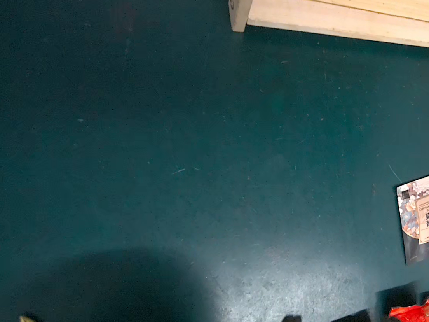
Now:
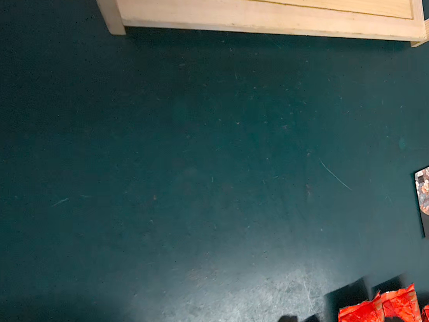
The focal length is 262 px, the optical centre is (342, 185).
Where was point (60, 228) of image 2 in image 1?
[175, 194]
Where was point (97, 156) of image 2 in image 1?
[210, 135]
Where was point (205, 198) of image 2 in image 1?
[288, 184]
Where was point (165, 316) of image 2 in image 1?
[244, 285]
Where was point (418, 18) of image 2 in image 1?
out of view
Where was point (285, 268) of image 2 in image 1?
[346, 260]
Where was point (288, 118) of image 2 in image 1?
[365, 119]
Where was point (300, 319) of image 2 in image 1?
[352, 311]
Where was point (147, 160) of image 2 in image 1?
[246, 144]
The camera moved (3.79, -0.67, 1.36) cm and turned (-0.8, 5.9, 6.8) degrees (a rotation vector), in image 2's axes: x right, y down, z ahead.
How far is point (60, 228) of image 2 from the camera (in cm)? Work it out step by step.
In image 1: (175, 194)
Lens distortion: small
With the camera's turn undone = (175, 194) rotated by (0.8, -5.9, -6.8) degrees = (137, 214)
Disparity in x = 137 - 60 = 77 px
Pixels from centre = 137 - 342 = -205 px
Depth = (focal length · move right - pixels from centre · move ahead) / disparity = (262 · 3.79 - (-205) · 1.36) / 77 = (992.98 - (-278.8)) / 77 = 1271.78 / 77 = 16.5 cm
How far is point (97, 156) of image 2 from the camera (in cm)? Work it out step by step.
In image 1: (210, 135)
Lens distortion: small
With the camera's turn undone = (210, 135) rotated by (0.8, -5.9, -6.8) degrees = (168, 147)
Disparity in x = 168 - 97 = 71 px
Pixels from centre = 168 - 342 = -174 px
Depth = (focal length · move right - pixels from centre · move ahead) / disparity = (262 · 3.79 - (-174) · 1.36) / 71 = (992.98 - (-236.64)) / 71 = 1229.62 / 71 = 17.3 cm
